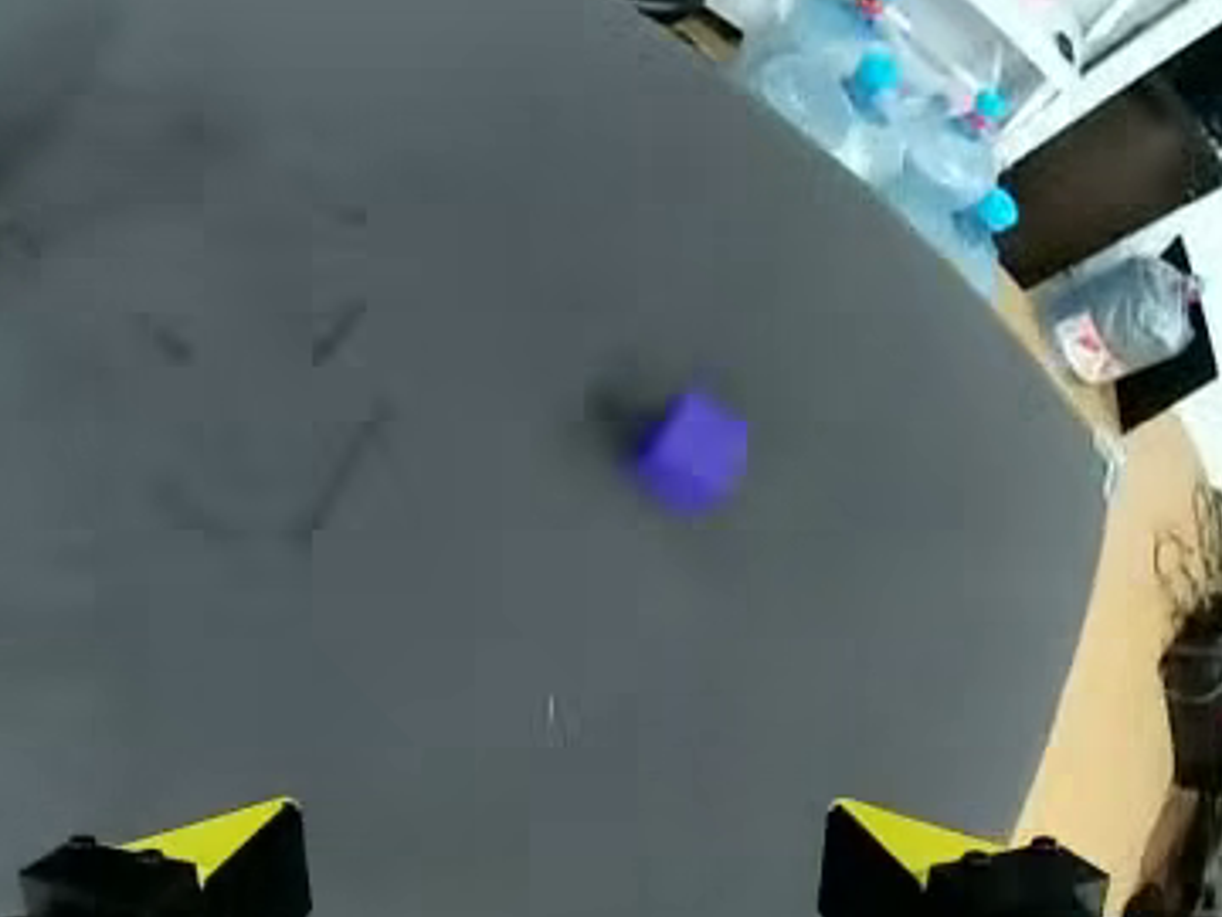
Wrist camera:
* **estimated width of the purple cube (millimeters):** 35
